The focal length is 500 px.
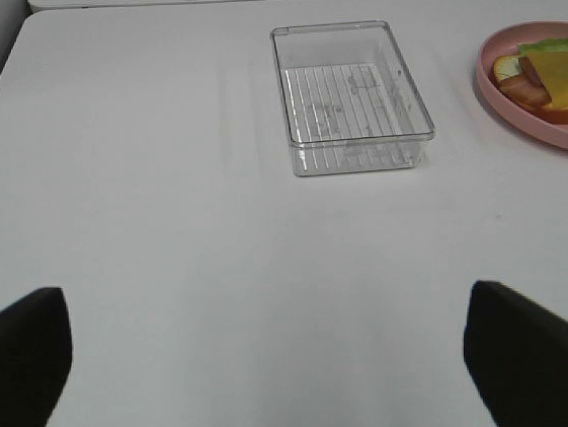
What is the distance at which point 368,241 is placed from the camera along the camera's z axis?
431mm

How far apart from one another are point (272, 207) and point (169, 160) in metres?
0.119

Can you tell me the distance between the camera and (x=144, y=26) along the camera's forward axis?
638 mm

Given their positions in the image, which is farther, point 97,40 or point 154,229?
point 97,40

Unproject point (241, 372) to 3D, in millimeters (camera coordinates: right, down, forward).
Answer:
(-30, 112, 360)

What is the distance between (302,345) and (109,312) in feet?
0.491

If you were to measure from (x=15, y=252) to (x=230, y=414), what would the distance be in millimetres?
230

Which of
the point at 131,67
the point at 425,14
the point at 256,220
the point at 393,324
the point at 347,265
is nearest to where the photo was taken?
the point at 393,324

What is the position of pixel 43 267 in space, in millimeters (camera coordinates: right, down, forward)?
(-199, 44, 413)

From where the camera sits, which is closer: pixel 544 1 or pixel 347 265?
pixel 347 265

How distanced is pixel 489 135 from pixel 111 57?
44.0cm

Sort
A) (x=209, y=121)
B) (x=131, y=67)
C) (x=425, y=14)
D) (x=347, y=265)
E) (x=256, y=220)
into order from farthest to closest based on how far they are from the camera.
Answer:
(x=425, y=14), (x=131, y=67), (x=209, y=121), (x=256, y=220), (x=347, y=265)

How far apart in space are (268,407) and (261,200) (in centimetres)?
18.3

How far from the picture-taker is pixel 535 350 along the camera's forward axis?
9.8 cm

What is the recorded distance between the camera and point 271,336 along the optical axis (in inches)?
14.85

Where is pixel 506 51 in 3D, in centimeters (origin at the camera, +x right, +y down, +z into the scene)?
(25.8, -18.9, 58.6)

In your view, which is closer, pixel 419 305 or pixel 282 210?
pixel 419 305

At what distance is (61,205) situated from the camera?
1.488 feet

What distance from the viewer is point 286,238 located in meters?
0.433

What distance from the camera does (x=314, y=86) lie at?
0.566 m

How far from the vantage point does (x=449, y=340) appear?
0.377m

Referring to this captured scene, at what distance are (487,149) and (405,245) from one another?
0.152m

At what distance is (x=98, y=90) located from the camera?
1.826 feet
